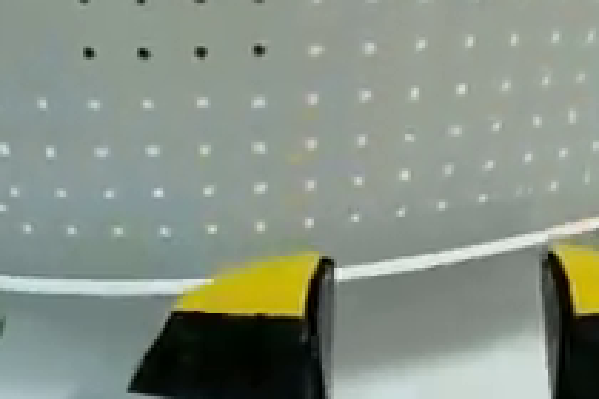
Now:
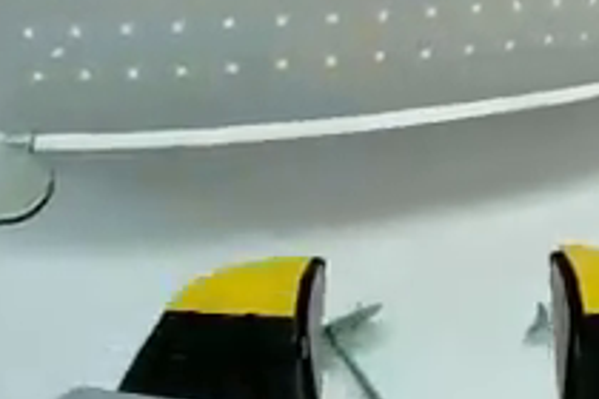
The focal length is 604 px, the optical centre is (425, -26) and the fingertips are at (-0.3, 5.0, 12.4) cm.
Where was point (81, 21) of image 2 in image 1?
[19, 179]
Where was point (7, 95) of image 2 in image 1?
out of view
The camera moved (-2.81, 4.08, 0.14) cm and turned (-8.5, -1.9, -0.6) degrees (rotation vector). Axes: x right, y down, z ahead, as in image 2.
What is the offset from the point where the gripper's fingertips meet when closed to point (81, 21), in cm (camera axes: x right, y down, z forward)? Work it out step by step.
In image 1: (19, 179)
Lens distortion: too large to triangulate
Depth by eye ≈ 25.1 cm
Right of the camera ≈ -16.2 cm
Down from the camera ≈ 2.2 cm
From the fingertips = (right, down, depth) − fingertips = (-16.2, 2.2, 25.1) − (-0.3, 5.0, 12.4) = (-15.9, -2.8, 12.7) cm
Between the fingers? no
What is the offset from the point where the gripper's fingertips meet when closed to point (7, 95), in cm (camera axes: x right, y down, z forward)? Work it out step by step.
In image 1: out of view, so can't triangulate
Depth by eye ≈ 25.2 cm
Right of the camera ≈ -21.5 cm
Down from the camera ≈ 6.2 cm
From the fingertips = (right, down, depth) − fingertips = (-21.5, 6.2, 25.2) − (-0.3, 5.0, 12.4) = (-21.2, 1.2, 12.8) cm
Between the fingers? no
